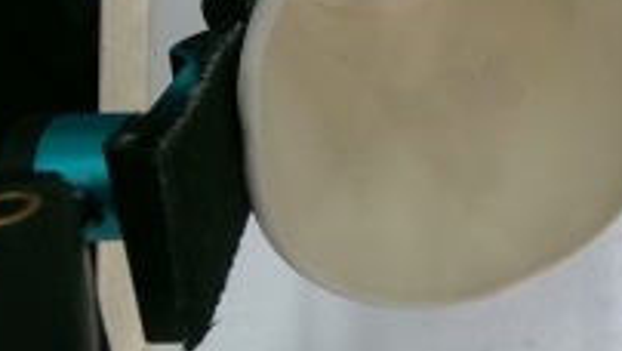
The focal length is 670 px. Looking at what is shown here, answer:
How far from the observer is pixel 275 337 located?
0.202 meters

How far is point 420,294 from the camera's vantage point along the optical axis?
0.101 meters

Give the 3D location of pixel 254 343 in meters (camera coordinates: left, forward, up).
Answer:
(0.015, 0.202, -0.048)

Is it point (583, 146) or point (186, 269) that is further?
point (583, 146)

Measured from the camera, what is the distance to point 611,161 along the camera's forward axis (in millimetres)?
103

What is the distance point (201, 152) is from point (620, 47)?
6.6 cm

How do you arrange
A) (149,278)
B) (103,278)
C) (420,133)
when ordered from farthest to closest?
1. (103,278)
2. (420,133)
3. (149,278)

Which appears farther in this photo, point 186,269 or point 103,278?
point 103,278

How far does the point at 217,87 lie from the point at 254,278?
12.5 cm

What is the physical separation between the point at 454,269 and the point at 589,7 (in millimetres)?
48

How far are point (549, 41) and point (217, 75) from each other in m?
0.065

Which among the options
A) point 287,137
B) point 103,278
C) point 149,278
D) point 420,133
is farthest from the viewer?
point 103,278

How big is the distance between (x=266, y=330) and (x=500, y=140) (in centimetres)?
10.7

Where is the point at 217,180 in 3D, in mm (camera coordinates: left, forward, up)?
(11, 86, 0)

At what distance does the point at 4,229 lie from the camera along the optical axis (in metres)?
0.070

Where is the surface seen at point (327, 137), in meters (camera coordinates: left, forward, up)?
(-0.003, 0.115, 0.007)

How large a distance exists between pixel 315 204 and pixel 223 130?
0.022 metres

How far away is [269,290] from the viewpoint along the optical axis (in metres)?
0.202

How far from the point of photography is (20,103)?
1.034 feet

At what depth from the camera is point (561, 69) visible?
0.115m

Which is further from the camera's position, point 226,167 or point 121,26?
point 121,26

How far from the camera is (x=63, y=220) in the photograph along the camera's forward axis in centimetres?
7.1

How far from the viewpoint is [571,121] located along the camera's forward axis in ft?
0.366
